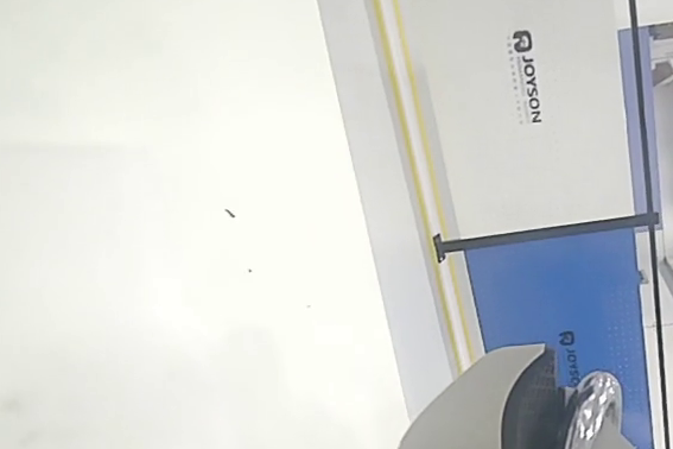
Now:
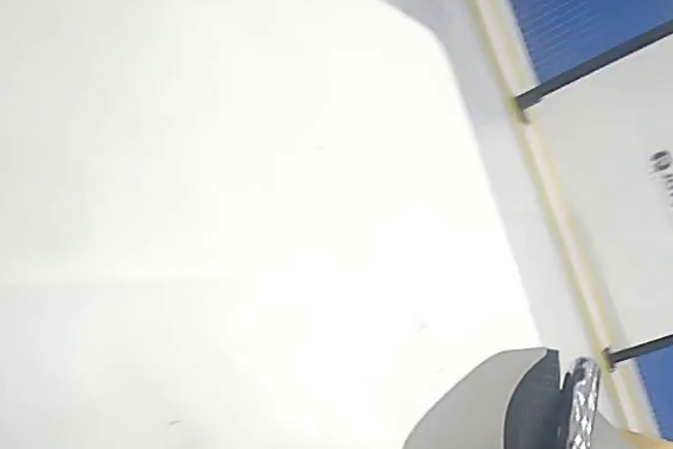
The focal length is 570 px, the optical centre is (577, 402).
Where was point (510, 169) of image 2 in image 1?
[349, 4]
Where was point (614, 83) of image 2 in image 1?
out of view
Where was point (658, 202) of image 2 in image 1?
[512, 87]
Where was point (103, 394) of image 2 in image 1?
out of view
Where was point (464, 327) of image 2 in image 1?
[289, 218]
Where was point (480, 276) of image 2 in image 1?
[311, 157]
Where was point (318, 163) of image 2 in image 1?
out of view
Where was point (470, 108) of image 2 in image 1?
out of view
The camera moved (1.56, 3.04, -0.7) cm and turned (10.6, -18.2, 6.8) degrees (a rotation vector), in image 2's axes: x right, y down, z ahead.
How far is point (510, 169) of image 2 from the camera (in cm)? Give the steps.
Same point in image 1: (349, 4)
Lens distortion: too large to triangulate
Estimated depth ≈ 271.4 cm
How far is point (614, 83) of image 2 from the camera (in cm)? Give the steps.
Same point in image 1: out of view, so can't triangulate
Estimated depth ≈ 279.1 cm
